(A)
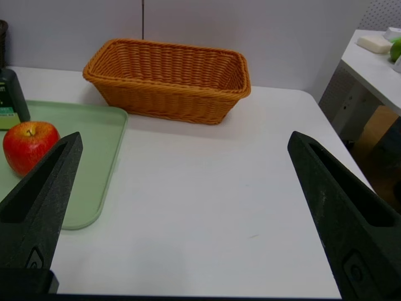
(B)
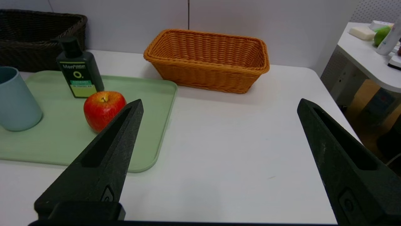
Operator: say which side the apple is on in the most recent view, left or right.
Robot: Left.
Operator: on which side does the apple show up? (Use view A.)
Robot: Left.
